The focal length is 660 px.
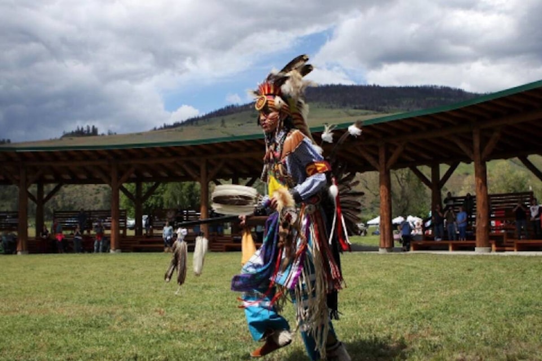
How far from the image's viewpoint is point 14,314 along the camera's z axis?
23.2 ft

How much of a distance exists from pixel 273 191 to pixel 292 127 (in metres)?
0.50

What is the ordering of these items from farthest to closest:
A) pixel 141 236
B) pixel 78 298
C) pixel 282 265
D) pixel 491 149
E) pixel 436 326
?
pixel 141 236, pixel 491 149, pixel 78 298, pixel 436 326, pixel 282 265

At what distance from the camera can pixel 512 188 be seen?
65688 millimetres

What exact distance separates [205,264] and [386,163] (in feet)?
20.3

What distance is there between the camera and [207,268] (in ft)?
43.6

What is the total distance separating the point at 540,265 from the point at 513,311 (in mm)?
5375

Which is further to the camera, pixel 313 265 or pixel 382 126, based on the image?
pixel 382 126

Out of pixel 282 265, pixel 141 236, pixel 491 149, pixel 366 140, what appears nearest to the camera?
pixel 282 265

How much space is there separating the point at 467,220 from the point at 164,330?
14.6 m

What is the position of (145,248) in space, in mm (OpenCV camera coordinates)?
(-4490, 2443, 23531)

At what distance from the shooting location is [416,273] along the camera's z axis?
34.1ft

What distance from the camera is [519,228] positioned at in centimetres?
1593

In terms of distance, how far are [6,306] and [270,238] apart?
4.82m

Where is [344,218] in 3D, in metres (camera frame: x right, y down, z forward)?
(0.52, 0.27, 4.66)

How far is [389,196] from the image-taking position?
17781mm

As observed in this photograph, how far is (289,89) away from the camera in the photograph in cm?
457

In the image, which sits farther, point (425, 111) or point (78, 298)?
point (425, 111)

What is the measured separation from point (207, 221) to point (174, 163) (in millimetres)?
18808

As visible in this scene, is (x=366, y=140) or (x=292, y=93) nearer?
(x=292, y=93)

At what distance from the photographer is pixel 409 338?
510cm

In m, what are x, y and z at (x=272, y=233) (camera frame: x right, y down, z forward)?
(0.01, 0.36, 4.38)

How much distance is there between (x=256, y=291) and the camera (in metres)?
4.36
